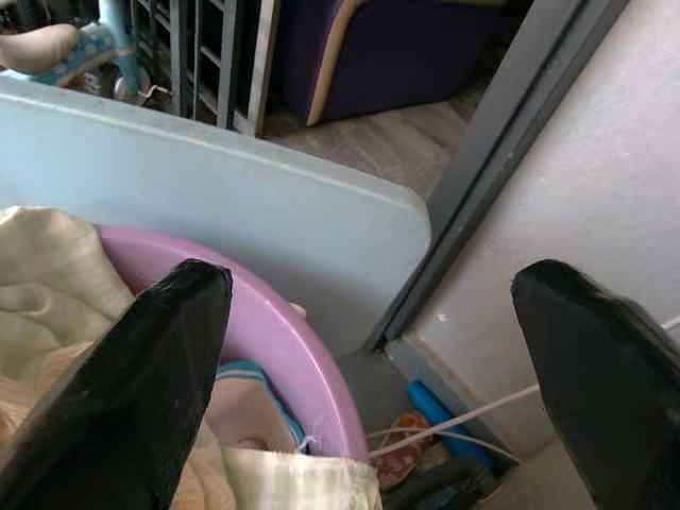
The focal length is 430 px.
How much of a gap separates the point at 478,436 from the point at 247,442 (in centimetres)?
66.5

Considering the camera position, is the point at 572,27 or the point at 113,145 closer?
the point at 113,145

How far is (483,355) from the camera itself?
0.789 m

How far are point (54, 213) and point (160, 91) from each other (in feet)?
3.448

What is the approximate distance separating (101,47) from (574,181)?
3.562ft

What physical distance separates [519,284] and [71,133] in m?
0.298

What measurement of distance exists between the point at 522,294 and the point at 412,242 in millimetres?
216

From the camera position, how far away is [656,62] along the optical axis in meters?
0.469

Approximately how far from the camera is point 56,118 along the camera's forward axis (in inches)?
11.07

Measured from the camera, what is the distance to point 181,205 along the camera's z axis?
30.8 cm

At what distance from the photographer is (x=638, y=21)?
1.534ft

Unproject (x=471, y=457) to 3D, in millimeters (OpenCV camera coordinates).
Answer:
(242, 379, 791)

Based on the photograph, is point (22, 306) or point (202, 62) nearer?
point (22, 306)

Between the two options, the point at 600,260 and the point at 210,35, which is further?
the point at 210,35

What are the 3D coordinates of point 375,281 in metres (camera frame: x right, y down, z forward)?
(0.028, 0.023, 0.337)

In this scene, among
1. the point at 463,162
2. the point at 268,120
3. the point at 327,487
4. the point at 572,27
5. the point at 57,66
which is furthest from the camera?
the point at 268,120

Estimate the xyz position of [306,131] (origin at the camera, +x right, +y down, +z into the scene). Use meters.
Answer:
(-0.099, -0.364, 1.316)

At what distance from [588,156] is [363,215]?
1.315 ft

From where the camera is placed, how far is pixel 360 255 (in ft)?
1.061

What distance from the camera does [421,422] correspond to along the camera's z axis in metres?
0.844

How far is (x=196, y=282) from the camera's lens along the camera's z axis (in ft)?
0.278

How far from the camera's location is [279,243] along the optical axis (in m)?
0.322

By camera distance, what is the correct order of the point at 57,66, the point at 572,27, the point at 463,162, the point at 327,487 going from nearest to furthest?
1. the point at 327,487
2. the point at 572,27
3. the point at 463,162
4. the point at 57,66
